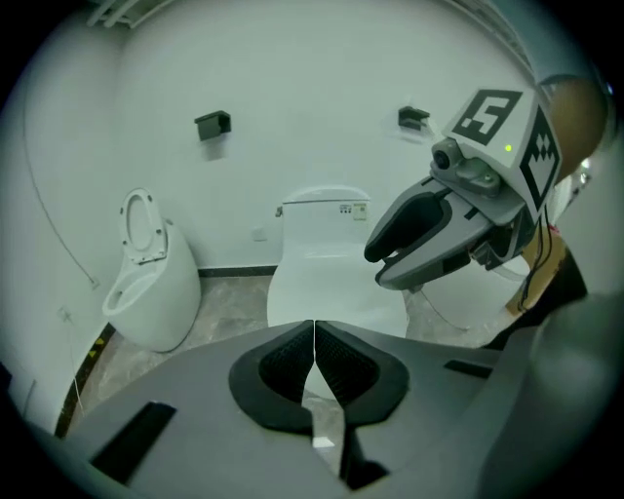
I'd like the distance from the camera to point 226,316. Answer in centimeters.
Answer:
78.6 cm
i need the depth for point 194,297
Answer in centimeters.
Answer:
76.1 cm
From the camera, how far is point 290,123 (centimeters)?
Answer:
64.7 cm
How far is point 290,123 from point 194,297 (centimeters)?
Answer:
118.2 cm
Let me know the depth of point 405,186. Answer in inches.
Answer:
32.2 in
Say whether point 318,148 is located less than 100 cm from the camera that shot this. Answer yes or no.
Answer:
yes
